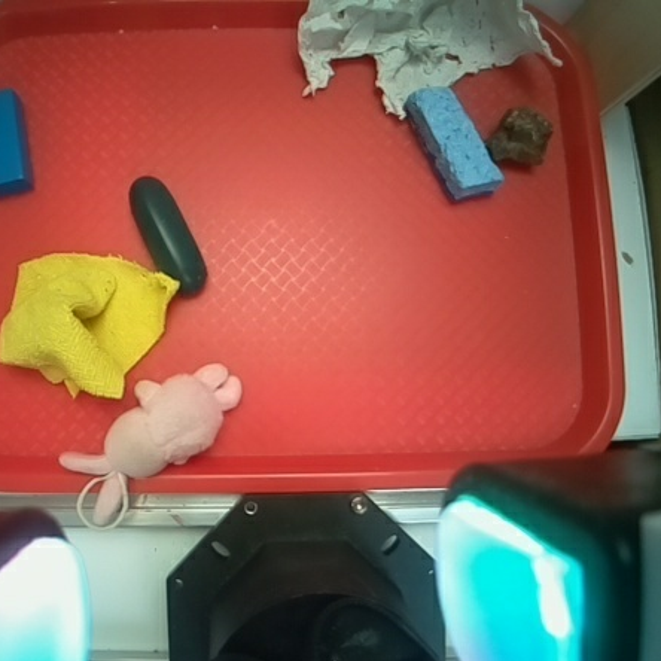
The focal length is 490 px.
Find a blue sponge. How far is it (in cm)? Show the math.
Pixel: (454, 142)
Edge pixels: (419, 89), (482, 196)
Size in the image = √((482 - 419)² + (196 - 89)²) = 124 px
Physical size ≈ 7.5 cm
Depth = focal length · physical size / size in the image = 490 · 7.5 / 124 = 29.6 cm
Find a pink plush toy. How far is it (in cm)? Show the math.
Pixel: (171, 422)
Edge pixels: (94, 474), (229, 373)
Size in the image = √((229 - 94)² + (474 - 373)²) = 169 px
Physical size ≈ 9.4 cm
Depth = focal length · physical size / size in the image = 490 · 9.4 / 169 = 27.3 cm
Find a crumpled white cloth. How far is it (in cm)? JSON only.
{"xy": [417, 37], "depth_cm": 29.2}
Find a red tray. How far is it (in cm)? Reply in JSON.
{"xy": [439, 387], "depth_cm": 29.1}
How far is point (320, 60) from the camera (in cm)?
29.5
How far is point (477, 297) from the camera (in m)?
0.295
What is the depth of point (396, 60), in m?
0.295
